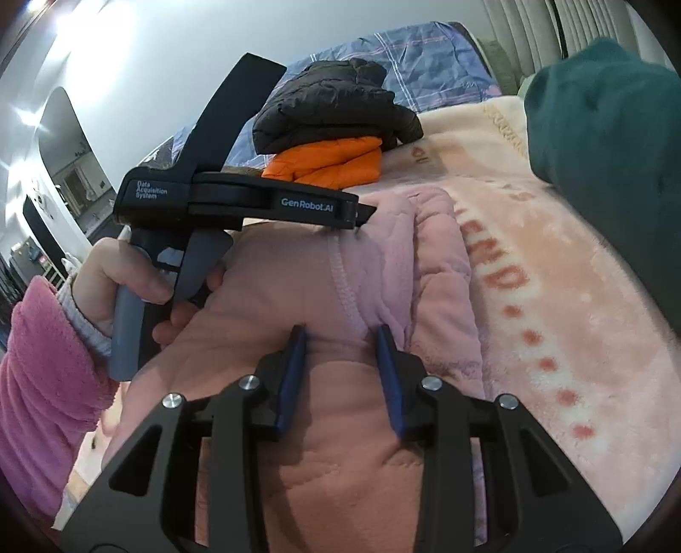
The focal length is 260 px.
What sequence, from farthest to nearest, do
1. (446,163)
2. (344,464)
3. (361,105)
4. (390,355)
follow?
(446,163) > (361,105) > (390,355) > (344,464)

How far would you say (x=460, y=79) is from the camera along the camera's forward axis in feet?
2.245

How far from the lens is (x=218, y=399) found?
0.068m

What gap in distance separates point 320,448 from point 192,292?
106 mm

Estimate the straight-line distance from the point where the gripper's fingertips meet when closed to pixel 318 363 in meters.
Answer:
0.026

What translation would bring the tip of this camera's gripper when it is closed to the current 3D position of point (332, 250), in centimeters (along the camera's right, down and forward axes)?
(-0.4, -4.8, 0.5)

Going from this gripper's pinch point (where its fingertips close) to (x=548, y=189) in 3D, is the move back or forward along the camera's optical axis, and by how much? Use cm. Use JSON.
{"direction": "forward", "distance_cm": 7.3}

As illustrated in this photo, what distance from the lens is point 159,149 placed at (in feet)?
3.751

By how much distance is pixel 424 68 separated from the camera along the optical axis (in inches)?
28.64

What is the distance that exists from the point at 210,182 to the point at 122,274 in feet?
0.214

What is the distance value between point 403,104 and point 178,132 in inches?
46.00

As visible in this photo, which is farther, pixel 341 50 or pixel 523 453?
pixel 341 50

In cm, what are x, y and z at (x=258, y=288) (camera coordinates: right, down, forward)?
(-4.0, 0.8, 12.6)

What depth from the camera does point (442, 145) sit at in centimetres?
45.8

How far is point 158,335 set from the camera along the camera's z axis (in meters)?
0.119

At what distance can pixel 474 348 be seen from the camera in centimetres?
10.7

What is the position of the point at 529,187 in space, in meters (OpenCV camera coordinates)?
(0.207, -0.092, 0.215)

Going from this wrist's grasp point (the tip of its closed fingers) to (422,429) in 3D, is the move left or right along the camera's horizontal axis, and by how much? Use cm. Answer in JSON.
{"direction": "right", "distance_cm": 2.4}

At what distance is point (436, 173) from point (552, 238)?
1.000ft

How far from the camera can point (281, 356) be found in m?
0.095

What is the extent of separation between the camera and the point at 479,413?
2.58 inches

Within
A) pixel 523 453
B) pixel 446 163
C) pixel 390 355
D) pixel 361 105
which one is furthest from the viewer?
pixel 446 163

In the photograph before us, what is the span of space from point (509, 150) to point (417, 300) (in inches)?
18.86

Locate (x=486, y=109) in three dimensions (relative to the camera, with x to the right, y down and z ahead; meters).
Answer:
(0.343, -0.376, 0.443)

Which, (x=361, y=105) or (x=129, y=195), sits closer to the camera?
(x=129, y=195)

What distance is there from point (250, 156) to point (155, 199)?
3.460ft

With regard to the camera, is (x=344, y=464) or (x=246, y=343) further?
(x=246, y=343)
